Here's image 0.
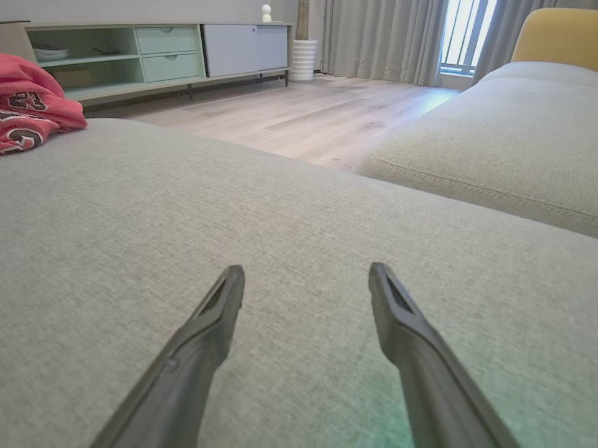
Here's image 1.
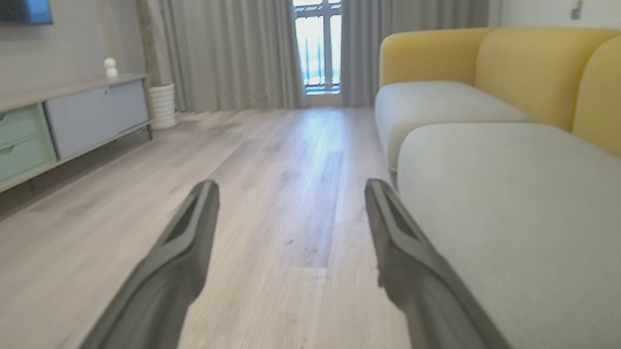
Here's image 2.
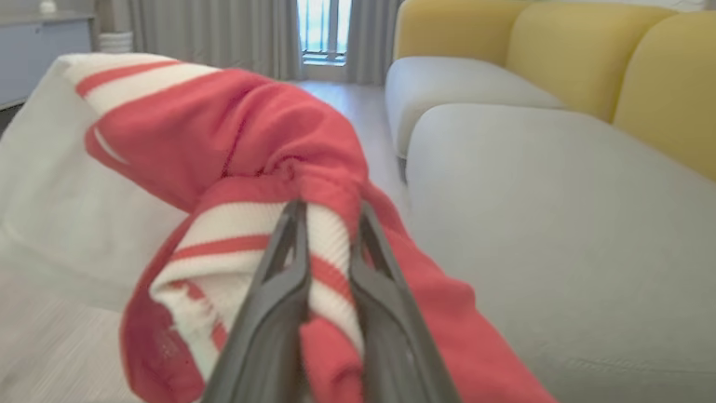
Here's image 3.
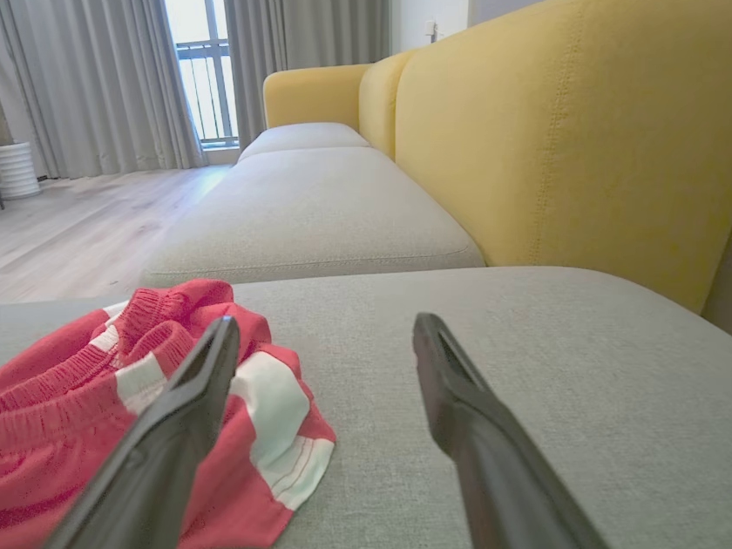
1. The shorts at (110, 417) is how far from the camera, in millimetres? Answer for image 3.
Maybe 196 mm.
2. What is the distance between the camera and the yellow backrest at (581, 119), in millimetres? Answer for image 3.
Depth: 557 mm.
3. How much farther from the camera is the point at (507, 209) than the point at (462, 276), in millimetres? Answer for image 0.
Just about 206 mm.
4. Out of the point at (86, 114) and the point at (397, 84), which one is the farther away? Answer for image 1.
The point at (397, 84), I'd say.
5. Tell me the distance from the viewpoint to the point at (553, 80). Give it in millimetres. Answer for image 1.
1493 mm from the camera.
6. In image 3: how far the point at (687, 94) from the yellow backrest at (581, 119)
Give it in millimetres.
The distance is about 124 mm.
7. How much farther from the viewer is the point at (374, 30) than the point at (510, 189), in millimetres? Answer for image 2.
Roughly 2553 mm farther from the camera.
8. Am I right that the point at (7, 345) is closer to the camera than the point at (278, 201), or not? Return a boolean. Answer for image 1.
true
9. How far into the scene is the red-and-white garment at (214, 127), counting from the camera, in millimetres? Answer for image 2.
114 mm, roughly.
